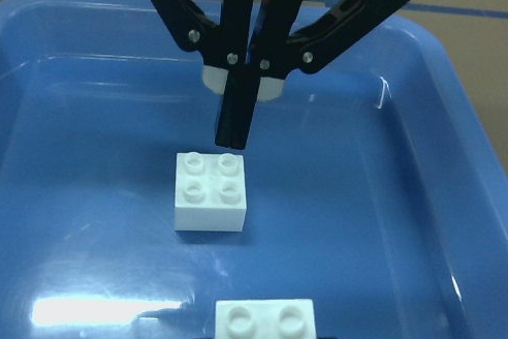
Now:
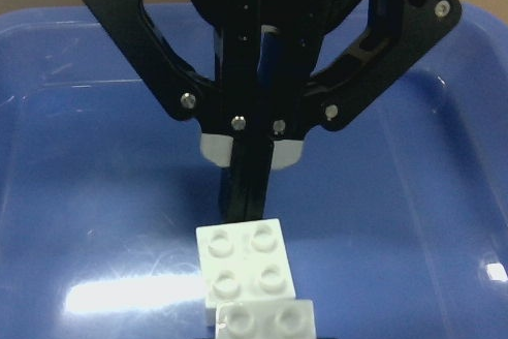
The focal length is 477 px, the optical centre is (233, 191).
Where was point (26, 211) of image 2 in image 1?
[31, 148]
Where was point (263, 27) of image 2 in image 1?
moved
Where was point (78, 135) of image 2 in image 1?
[80, 97]
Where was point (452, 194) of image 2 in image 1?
[383, 168]
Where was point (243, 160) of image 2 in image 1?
moved
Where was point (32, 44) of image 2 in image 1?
[50, 19]
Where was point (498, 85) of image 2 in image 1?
[426, 85]
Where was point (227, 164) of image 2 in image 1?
moved
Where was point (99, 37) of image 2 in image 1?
[106, 19]
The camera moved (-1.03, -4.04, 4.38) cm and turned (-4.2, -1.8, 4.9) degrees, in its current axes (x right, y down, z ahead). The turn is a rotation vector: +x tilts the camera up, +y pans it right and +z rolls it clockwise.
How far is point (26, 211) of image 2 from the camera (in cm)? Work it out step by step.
Match in image 1: (31, 148)
Lens distortion: small
With the camera's turn undone = (31, 148) rotated by (4.2, 1.8, -4.9) degrees = (43, 130)
Disparity in y = 130 − 211 = -81 px
Pixels from centre = 130 − 191 = -61 px
Depth = (focal length × move down − pixels from centre × move ahead) ÷ disparity = (477 × (-4.04) − (-61) × 4.38) ÷ (-81) = (-1927.08 − (-267.18)) ÷ (-81) = -1659.9 ÷ (-81) = 20.5 cm
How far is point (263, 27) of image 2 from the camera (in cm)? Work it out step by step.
Match in image 1: it moved, so can't triangulate
Estimated depth ≈ 14.7 cm
